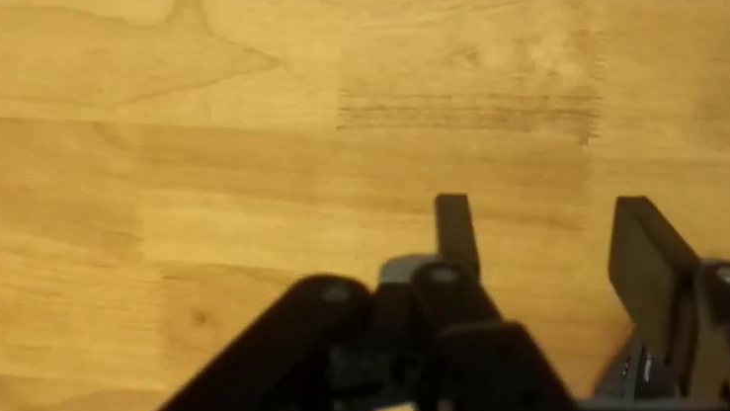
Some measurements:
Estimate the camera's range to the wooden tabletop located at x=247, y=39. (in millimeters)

Its depth is about 392 millimeters.

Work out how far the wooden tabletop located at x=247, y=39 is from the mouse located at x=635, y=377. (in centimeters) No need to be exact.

It's about 27 centimeters.

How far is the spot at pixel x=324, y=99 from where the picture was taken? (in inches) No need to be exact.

Maybe 15 inches.

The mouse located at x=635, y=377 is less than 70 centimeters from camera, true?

yes

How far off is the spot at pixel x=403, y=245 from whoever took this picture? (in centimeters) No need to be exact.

Looks like 40 centimeters.

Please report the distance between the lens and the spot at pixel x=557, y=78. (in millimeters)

Somewhere near 364 millimeters.

